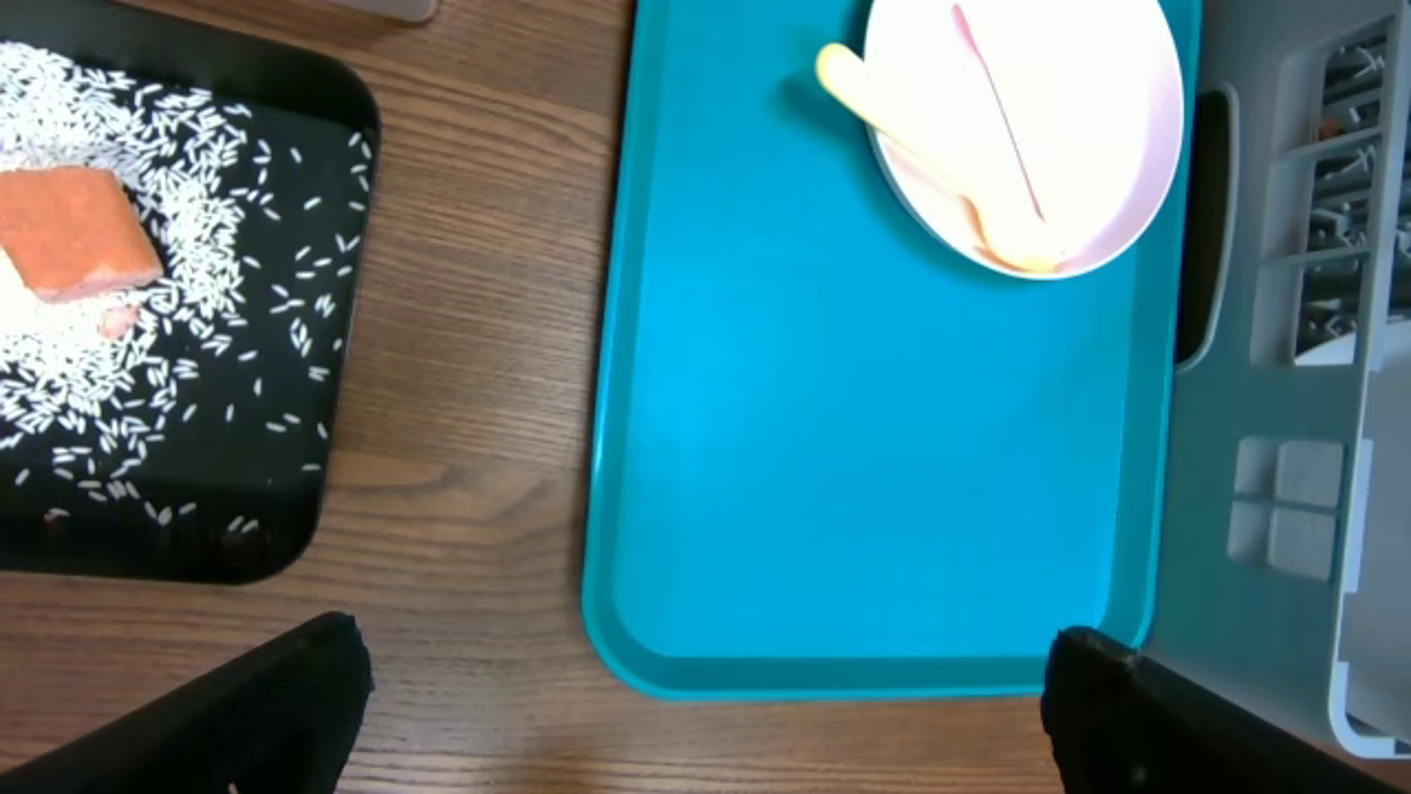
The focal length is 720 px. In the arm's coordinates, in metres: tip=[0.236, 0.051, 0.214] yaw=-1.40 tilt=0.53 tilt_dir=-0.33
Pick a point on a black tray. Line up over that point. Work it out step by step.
Black tray: at (228, 466)
Spot straight below the gripper: (565, 480)
Offset right in the image ≈ -0.130 m
Offset up in the image ≈ 0.008 m
Image right, in the arm's axes = (cos(yaw), sin(yaw)) = (cos(-1.40), sin(-1.40)) = (0.170, -0.985)
Image up, in the arm's axes = (-sin(yaw), cos(yaw)) = (0.985, 0.170)
Move = offset right × image right + offset up × image up = -0.130 × (0.170, -0.985) + 0.008 × (0.985, 0.170) = (-0.014, 0.129) m
Goal = tip + move = (0.236, 0.051) + (-0.014, 0.129) = (0.222, 0.180) m
Length of the move = √((-0.014)² + 0.129²) = 0.130 m
Lined up before the move (within 0.02 m)? 0.130 ≥ 0.02, so no
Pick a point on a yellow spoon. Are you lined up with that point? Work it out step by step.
Yellow spoon: at (1017, 232)
Spot straight below the gripper: (565, 480)
Offset right in the image ≈ 0.223 m
Offset up in the image ≈ 0.122 m
Image right, in the arm's axes = (cos(yaw), sin(yaw)) = (cos(-1.40), sin(-1.40)) = (0.170, -0.985)
Image up, in the arm's axes = (-sin(yaw), cos(yaw)) = (0.985, 0.170)
Move = offset right × image right + offset up × image up = 0.223 × (0.170, -0.985) + 0.122 × (0.985, 0.170) = (0.158, -0.199) m
Goal = tip + move = (0.236, 0.051) + (0.158, -0.199) = (0.394, -0.148) m
Length of the move = √(0.158² + (-0.199)²) = 0.254 m
Lined up (within 0.02 m)? 0.254 ≥ 0.02, so no
